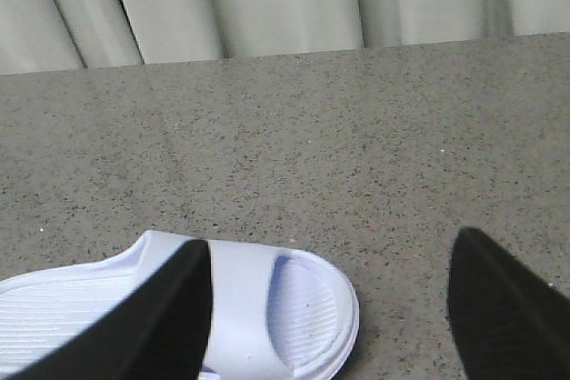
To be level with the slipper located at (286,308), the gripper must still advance 0.165 metres.
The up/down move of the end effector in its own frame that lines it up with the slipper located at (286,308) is 0.143 metres down.
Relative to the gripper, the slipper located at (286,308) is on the left.
